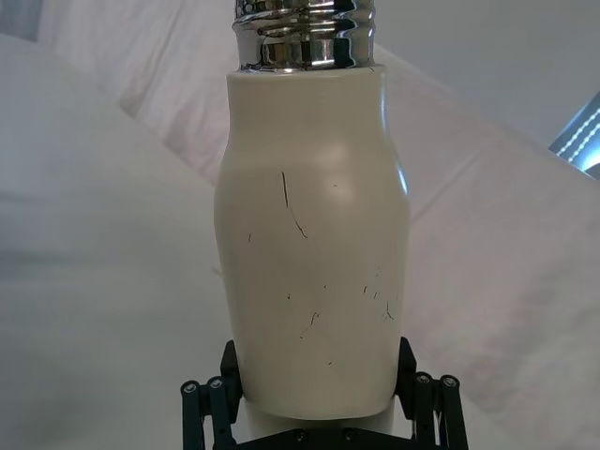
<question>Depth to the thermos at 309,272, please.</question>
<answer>It's roughly 4.6in from the lens.</answer>
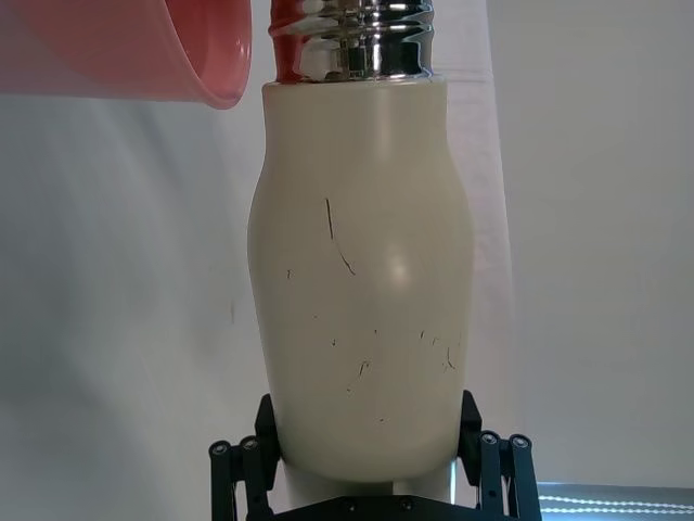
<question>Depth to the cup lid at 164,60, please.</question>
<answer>It's roughly 3.6in from the lens.</answer>
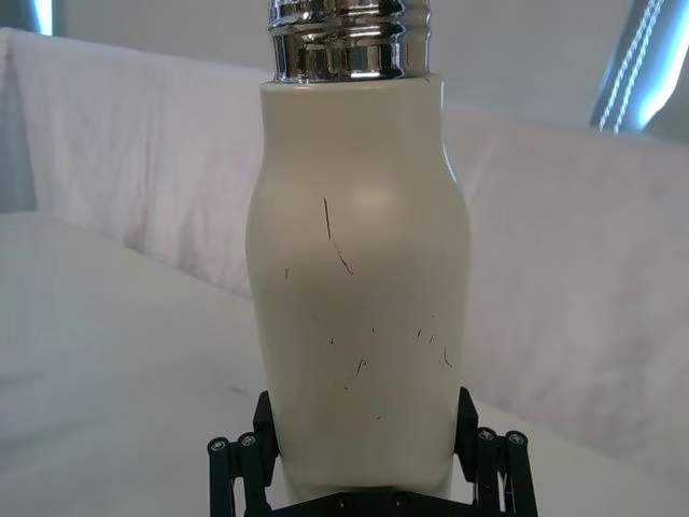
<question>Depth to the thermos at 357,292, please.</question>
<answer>It's roughly 4.4in from the lens.</answer>
